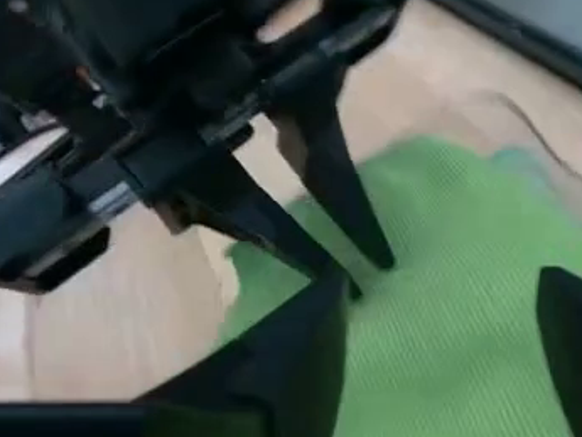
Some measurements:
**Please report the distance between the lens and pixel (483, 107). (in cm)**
40.1 cm

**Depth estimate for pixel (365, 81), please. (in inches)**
19.6 in

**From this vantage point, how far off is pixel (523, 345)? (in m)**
0.177 m

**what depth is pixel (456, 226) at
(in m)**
0.213 m

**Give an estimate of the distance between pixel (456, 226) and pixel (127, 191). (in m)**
0.122 m

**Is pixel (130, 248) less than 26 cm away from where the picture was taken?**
No

